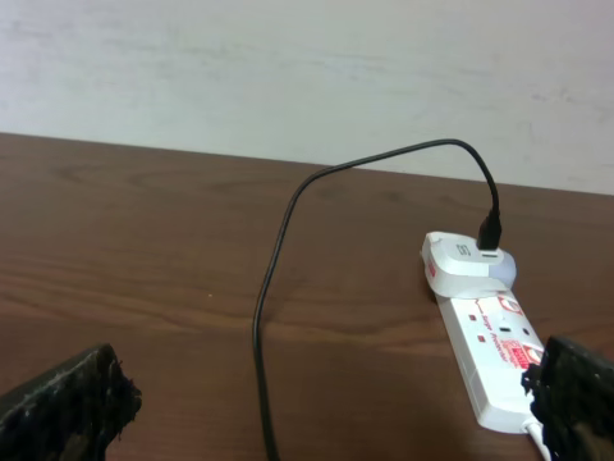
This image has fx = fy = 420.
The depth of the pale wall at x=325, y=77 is 55.3 centimeters.
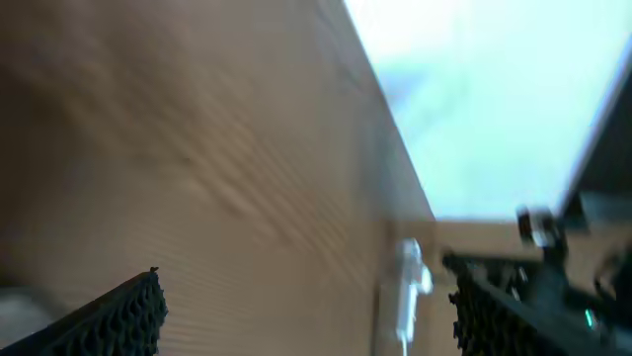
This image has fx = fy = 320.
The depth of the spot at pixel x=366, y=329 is 52.0 centimeters.
